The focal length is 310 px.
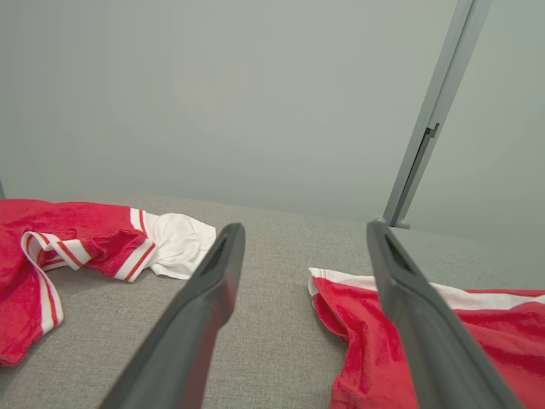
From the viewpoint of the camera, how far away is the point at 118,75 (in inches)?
24.31

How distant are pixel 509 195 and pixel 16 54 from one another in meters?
1.132

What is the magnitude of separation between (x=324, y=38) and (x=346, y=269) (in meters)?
0.444

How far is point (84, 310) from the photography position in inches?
11.03

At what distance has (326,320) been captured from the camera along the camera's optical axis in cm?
27.2

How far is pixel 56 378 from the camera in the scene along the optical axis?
0.230 metres

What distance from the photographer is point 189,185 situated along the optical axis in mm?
740

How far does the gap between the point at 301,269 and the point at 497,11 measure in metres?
0.633

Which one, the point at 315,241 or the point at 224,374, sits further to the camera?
the point at 315,241

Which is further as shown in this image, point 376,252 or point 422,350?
point 376,252

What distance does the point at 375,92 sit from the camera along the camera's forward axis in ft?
2.024

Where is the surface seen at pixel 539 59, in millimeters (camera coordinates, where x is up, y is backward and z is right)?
(307, -565, 565)

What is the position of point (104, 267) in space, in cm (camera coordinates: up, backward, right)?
(-5.7, -30.1, -15.1)

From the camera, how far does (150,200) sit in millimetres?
468

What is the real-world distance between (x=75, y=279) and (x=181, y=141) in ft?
1.396

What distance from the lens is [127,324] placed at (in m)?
0.271

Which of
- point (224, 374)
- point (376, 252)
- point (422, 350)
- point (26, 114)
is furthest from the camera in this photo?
point (26, 114)

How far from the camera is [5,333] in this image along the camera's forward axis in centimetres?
24.5

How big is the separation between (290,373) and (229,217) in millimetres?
243

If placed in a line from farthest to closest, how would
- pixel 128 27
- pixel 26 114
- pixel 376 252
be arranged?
1. pixel 26 114
2. pixel 128 27
3. pixel 376 252

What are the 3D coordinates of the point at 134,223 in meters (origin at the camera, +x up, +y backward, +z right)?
(-0.021, -0.359, -0.149)

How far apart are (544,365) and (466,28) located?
1.999 feet

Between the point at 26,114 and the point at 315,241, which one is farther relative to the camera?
the point at 26,114
